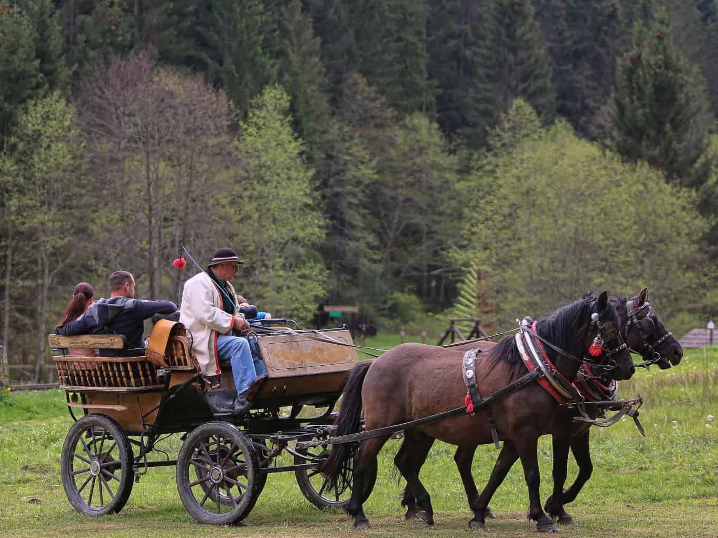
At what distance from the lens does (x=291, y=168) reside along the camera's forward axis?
48047 millimetres

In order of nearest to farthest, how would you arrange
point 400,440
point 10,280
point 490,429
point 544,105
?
point 490,429 → point 400,440 → point 10,280 → point 544,105

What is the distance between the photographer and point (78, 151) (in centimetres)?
4014

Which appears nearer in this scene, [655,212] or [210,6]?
[655,212]

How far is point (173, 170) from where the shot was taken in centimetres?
4142

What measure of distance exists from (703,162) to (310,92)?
20088 millimetres

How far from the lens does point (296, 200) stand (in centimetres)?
4781

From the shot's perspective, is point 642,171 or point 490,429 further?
point 642,171

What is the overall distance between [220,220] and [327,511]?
31158 mm

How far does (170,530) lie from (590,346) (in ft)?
12.8

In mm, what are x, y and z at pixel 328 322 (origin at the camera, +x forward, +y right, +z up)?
(60864, -1600, -2763)

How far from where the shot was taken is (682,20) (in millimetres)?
75359

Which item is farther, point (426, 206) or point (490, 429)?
point (426, 206)

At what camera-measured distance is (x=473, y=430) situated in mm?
10246

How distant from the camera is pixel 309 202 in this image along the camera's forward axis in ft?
168

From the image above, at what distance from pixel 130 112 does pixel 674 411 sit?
28.3 meters

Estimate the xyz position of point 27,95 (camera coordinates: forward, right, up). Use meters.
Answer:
(40.28, -11.46, 6.00)

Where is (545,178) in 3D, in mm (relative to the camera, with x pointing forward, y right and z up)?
(50071, 7869, 3829)

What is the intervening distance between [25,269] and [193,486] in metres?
29.5

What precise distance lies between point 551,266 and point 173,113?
53.7 ft

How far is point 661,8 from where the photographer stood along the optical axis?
5841cm

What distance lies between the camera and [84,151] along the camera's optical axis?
41.4 meters

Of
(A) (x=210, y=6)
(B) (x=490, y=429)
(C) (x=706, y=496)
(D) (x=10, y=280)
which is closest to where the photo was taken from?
(B) (x=490, y=429)
